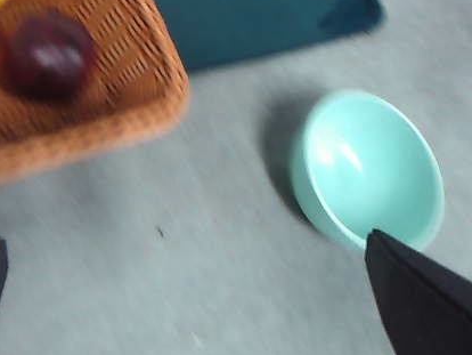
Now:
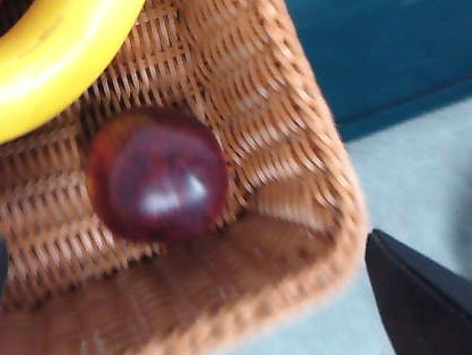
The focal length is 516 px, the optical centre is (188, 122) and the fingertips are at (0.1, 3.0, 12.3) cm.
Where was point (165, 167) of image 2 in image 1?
[51, 34]
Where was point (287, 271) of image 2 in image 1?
[131, 107]
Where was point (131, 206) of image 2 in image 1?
[27, 56]
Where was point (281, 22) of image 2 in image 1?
out of view
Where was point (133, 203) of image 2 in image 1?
[29, 54]
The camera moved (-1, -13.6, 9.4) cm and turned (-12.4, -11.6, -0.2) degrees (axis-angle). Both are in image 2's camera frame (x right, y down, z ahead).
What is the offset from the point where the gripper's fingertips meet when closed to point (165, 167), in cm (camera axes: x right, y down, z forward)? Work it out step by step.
Match in image 1: (51, 34)
Lens distortion: small
With the camera's turn undone = (51, 34) rotated by (12.4, 11.6, 0.2) degrees = (154, -83)
Parallax in y = -83 - 167 = -250 px
Pixels from centre = -83 - 122 = -205 px
Depth = (focal length * move down - pixels from centre * move ahead) / parallax = (516 * (-13.6) - (-205) * 9.4) / (-250) = (-7017.6 - (-1927)) / (-250) = -5090.6 / (-250) = 20.4 cm
Right of the camera = (x - centre x) * depth / focal length = (165 - 188) * 20.4 / 516 = -0.9 cm
Down from the camera = (y - centre y) * depth / focal length = (167 - 122) * 20.4 / 516 = 1.8 cm
From the fingertips = (right, down, depth) - fingertips = (-0.9, 1.8, 20.4) - (0.1, 3.0, 12.3) = (-1.0, -1.2, 8.1) cm
Would closing now pinch that exact spot? no
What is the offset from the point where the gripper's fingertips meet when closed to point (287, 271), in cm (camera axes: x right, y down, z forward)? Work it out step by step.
Match in image 1: (131, 107)
Lens distortion: small
With the camera's turn undone = (131, 107) rotated by (12.4, 11.6, 0.2) degrees = (236, -8)
Parallax in y = -8 - 271 = -279 px
Pixels from centre = -8 - 122 = -130 px
Depth = (focal length * move down - pixels from centre * move ahead) / parallax = (516 * (-13.6) - (-130) * 9.4) / (-279) = (-7017.6 - (-1222)) / (-279) = -5795.6 / (-279) = 20.8 cm
Right of the camera = (x - centre x) * depth / focal length = (287 - 188) * 20.8 / 516 = 4.0 cm
Down from the camera = (y - centre y) * depth / focal length = (271 - 122) * 20.8 / 516 = 6.0 cm
From the fingertips = (right, down, depth) - fingertips = (4.0, 6.0, 20.8) - (0.1, 3.0, 12.3) = (3.9, 3.0, 8.5) cm
Would closing now pinch that exact spot? no
